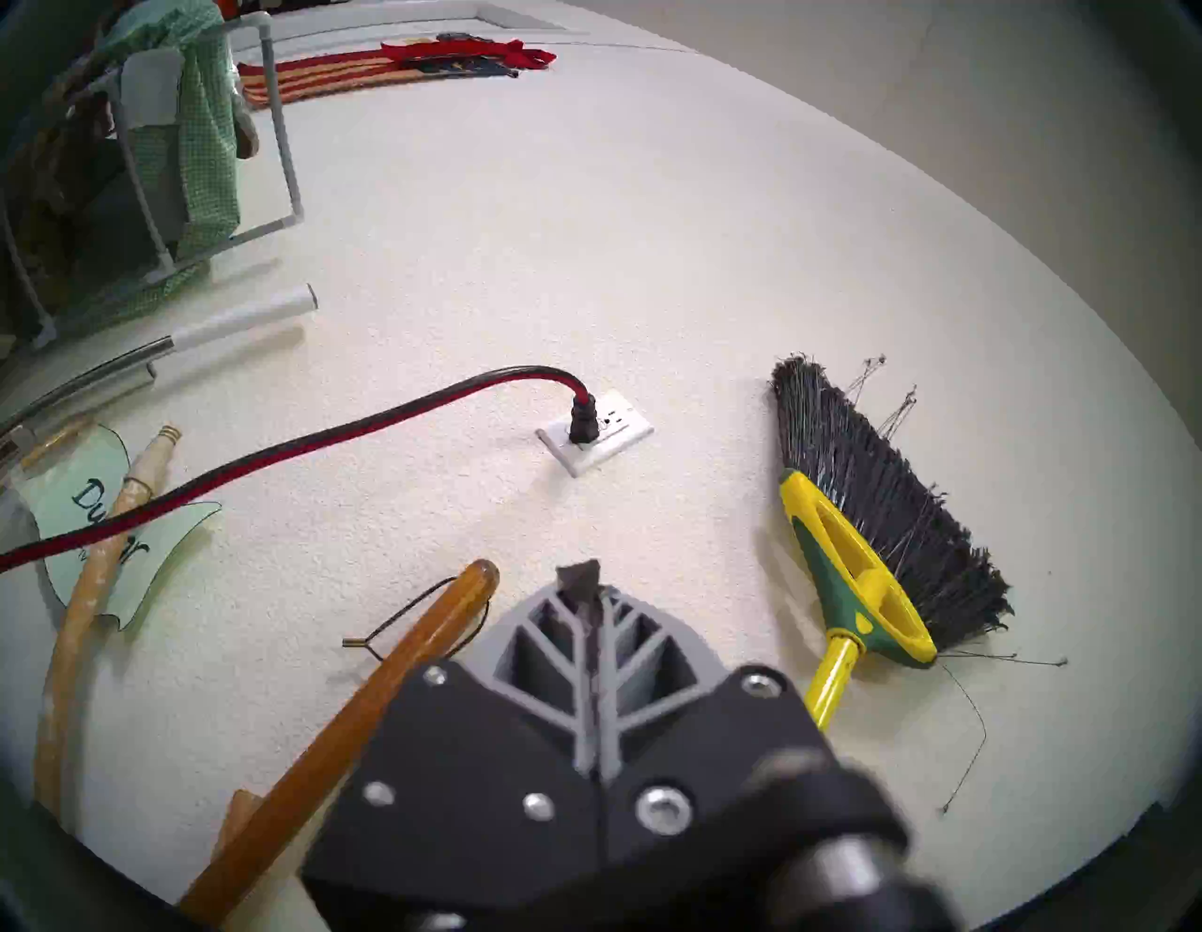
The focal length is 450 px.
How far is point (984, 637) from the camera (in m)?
0.43
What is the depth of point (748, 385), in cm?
57.2
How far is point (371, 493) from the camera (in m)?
0.40
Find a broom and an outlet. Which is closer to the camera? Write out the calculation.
Broom: pixel (903, 584), depth ≈ 40.5 cm
Outlet: pixel (620, 422), depth ≈ 48.9 cm
Comparison: 40.5 < 48.9
Closer to the camera: broom
